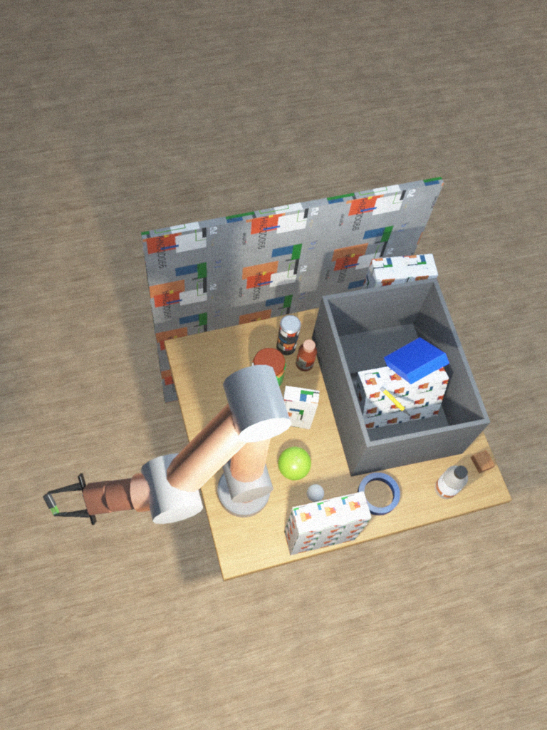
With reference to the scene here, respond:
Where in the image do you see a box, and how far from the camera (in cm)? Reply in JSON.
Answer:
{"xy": [326, 522], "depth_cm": 163.0}

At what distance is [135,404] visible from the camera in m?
2.649

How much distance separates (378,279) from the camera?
75.28 inches

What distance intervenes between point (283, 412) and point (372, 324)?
79.3 cm

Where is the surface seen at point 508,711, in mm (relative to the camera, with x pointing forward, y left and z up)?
(2305, -712, -1049)

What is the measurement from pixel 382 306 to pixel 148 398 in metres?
1.034

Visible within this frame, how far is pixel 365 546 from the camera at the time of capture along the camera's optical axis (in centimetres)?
249.1

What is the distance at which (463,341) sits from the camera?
2.856m

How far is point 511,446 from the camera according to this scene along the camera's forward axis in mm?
2684

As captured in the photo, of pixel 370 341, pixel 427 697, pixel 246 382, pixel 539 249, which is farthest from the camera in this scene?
pixel 539 249

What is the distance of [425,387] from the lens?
186.2cm

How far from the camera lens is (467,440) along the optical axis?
184.8cm

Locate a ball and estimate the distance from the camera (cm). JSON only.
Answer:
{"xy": [315, 492], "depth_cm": 183.6}

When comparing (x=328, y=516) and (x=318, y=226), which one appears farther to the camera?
(x=318, y=226)

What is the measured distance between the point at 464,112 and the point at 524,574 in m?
2.006

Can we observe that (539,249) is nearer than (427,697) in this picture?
No

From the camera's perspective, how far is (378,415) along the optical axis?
1907 millimetres

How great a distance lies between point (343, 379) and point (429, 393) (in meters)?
0.237

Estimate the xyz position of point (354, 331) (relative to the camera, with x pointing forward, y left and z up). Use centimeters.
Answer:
(206.7, -22.0, 9.2)
